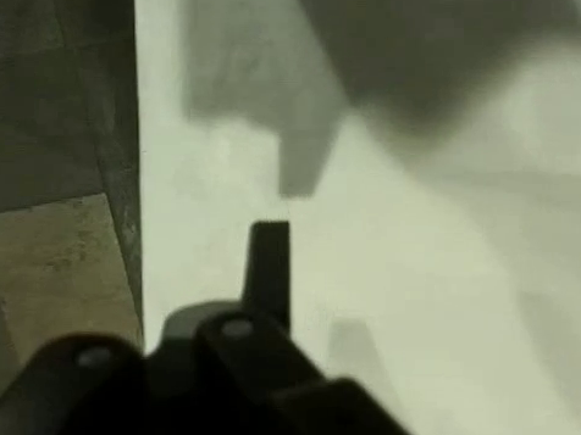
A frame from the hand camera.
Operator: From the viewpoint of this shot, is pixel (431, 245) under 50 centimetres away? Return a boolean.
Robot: true
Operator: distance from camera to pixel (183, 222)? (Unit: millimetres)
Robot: 195 millimetres
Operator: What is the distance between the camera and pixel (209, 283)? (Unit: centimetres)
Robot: 20.0 centimetres
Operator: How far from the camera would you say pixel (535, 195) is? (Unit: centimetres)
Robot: 19.5 centimetres
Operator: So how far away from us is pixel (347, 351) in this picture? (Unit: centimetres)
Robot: 20.6 centimetres
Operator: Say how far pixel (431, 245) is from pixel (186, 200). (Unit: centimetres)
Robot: 5.5 centimetres
